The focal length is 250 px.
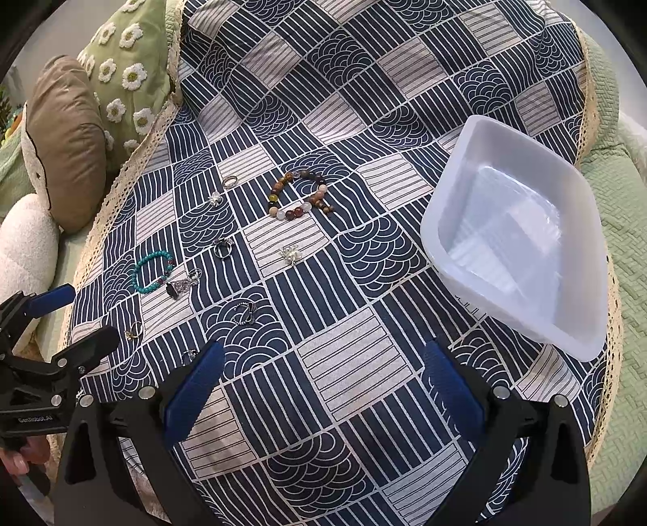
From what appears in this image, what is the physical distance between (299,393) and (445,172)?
228mm

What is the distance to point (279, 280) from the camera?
232mm

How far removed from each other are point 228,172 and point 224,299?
0.192m

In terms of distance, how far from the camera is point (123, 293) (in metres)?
0.241

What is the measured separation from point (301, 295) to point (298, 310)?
14 mm

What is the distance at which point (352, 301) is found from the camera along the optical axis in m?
0.217

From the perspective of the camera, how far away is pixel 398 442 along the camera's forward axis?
0.158 meters

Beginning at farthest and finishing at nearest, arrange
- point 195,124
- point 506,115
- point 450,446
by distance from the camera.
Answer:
point 195,124 > point 506,115 > point 450,446

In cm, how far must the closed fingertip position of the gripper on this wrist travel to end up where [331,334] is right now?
7.8

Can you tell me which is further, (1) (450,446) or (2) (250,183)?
(2) (250,183)

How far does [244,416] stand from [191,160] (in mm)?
383

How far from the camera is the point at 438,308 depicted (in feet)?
0.671

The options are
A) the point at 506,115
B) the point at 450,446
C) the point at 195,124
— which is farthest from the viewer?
the point at 195,124

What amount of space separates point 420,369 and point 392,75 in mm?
357

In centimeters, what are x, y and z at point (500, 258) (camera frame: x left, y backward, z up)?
(-19.3, -22.0, 1.2)

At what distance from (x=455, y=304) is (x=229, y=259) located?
0.228 m

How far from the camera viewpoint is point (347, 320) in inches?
8.27

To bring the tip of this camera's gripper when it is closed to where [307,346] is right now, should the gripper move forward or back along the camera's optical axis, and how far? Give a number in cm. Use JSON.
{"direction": "forward", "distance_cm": 7.3}

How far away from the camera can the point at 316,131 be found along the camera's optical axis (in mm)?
340

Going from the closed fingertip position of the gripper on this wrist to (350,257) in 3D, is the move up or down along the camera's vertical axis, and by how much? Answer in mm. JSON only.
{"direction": "up", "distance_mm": 48}

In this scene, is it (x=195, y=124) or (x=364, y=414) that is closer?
(x=364, y=414)

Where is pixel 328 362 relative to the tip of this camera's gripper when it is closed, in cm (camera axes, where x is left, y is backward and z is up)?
(-0.4, -6.5, -4.0)

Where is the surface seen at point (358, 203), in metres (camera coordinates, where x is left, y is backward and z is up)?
(-0.041, -0.266, 0.073)

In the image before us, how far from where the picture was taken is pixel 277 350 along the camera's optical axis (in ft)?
0.666

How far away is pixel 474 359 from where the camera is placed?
17.9cm

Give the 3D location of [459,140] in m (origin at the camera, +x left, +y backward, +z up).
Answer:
(-0.152, -0.217, 0.142)
